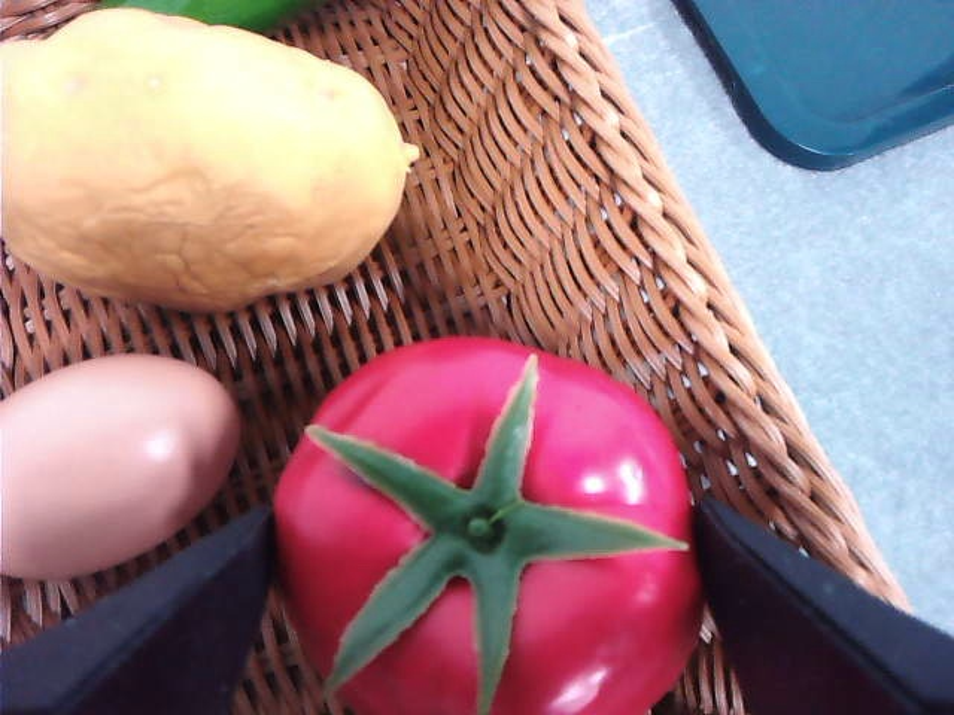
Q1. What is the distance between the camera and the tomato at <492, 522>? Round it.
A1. About 11cm.

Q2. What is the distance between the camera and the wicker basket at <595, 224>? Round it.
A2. About 15cm.

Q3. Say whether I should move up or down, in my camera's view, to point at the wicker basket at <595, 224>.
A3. Should be up.

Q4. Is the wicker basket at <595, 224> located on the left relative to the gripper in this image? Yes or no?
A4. no

